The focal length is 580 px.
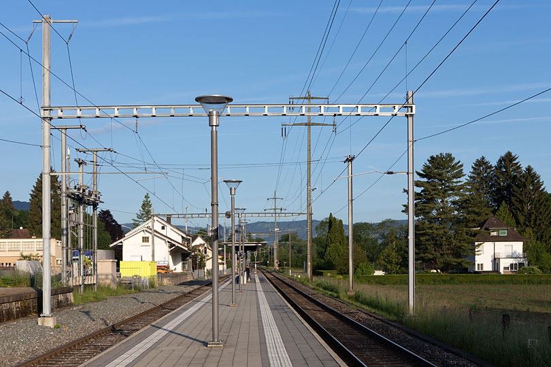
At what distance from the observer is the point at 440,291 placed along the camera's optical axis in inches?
1886

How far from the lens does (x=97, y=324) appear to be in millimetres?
18547

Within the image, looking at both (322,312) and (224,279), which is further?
(224,279)

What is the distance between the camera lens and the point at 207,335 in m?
15.2

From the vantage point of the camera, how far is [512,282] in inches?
2525

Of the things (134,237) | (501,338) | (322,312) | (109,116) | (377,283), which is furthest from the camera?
(134,237)

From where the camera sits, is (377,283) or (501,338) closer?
(501,338)

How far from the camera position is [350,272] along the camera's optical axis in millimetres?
35406

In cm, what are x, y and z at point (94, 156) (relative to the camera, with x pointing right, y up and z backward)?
(-1088, 161, -3484)

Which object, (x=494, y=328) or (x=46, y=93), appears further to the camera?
(x=46, y=93)

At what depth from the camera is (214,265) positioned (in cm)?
1308

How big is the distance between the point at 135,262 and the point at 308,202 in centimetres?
1676

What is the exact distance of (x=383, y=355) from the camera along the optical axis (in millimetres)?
12219

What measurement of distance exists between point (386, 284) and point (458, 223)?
22.3 metres

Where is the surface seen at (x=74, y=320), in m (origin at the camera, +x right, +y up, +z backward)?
(-6.65, -4.53, -19.20)

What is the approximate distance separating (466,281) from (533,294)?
1983cm

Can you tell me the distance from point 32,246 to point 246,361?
209ft

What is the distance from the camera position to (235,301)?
2838cm

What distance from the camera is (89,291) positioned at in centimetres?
3108

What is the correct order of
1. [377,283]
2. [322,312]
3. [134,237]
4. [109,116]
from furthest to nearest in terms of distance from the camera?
1. [134,237]
2. [377,283]
3. [322,312]
4. [109,116]

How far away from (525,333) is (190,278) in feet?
176

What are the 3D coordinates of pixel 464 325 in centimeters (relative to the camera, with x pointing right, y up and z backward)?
(469, -352, -1442)

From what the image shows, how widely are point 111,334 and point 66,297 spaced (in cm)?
896
